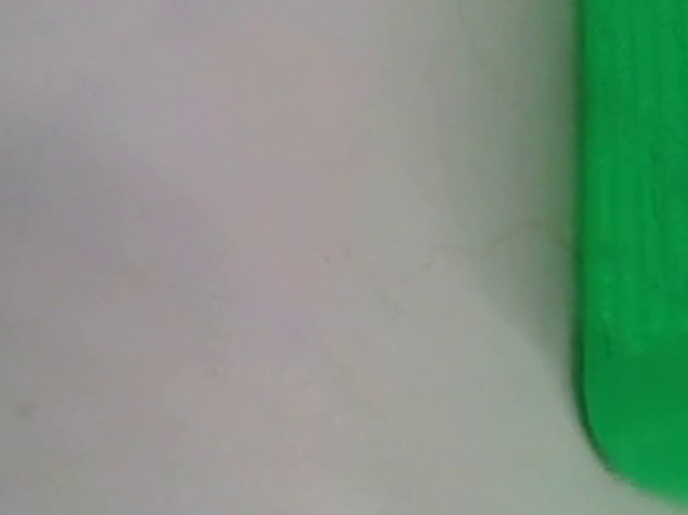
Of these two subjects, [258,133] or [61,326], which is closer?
[61,326]

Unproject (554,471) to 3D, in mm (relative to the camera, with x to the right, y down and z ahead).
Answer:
(69, 70, 319)

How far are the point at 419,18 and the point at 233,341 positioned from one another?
0.494 ft

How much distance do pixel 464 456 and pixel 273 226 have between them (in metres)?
0.090

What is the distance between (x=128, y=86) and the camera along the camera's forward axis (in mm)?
255

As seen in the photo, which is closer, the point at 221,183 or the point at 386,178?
the point at 221,183

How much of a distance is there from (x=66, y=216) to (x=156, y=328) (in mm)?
33

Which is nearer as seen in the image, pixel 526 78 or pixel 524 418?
pixel 524 418

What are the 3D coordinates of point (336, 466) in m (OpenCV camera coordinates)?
(-0.001, 0.055, 0.261)

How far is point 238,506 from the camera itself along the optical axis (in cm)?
23.8

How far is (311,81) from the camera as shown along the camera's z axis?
0.299m

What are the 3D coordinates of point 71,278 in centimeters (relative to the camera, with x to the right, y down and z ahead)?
(-6.1, 0.5, 22.8)

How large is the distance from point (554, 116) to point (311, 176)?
0.139 metres

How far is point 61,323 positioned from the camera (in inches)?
8.78

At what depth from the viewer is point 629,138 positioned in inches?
13.76

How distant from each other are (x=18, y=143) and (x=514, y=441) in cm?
17.3

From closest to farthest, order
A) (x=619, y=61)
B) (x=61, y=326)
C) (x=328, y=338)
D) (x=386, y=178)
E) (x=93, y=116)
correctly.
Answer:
(x=61, y=326), (x=93, y=116), (x=328, y=338), (x=386, y=178), (x=619, y=61)

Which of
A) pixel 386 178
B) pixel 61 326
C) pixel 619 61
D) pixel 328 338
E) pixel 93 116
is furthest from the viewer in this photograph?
pixel 619 61

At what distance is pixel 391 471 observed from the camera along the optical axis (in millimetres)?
273

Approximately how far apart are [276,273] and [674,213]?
0.133 metres

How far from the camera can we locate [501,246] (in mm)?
337

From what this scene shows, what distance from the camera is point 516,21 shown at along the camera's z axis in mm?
388

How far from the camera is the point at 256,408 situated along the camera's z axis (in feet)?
0.820
